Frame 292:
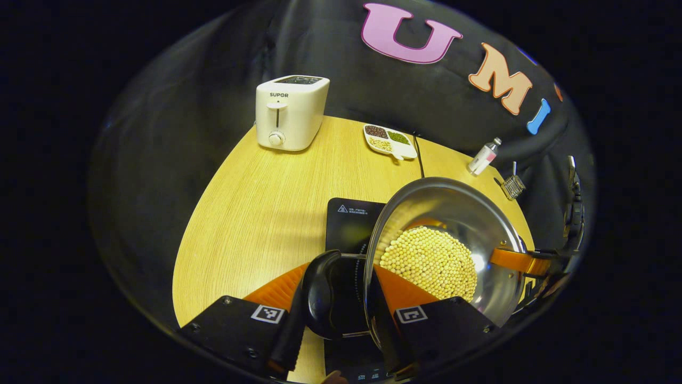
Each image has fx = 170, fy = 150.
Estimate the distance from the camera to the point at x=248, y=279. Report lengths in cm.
17.9 centimeters

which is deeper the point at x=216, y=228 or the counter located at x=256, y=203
the counter located at x=256, y=203

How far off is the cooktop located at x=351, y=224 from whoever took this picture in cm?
22.0 centimeters

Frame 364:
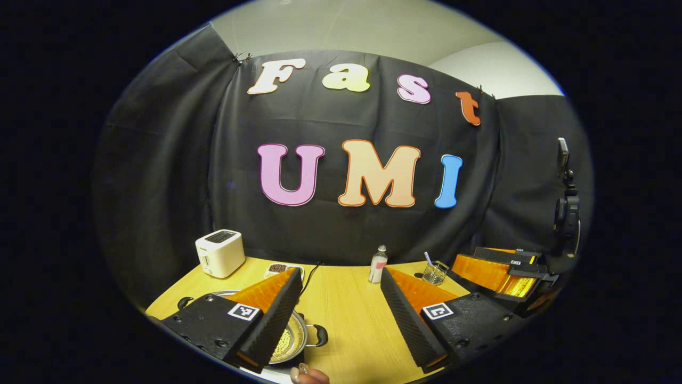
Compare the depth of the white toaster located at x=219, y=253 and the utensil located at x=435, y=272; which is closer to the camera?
the white toaster

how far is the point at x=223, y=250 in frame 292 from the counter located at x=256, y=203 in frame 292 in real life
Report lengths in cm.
10.5 centimeters

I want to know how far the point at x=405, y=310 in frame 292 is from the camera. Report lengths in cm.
6.1 centimeters

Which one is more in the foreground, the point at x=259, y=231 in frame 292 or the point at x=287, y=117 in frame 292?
the point at x=259, y=231 in frame 292

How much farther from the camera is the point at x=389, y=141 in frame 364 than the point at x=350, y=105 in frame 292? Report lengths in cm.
16.1 centimeters

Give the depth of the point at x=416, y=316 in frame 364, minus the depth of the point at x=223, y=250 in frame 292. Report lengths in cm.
-12.9 centimeters

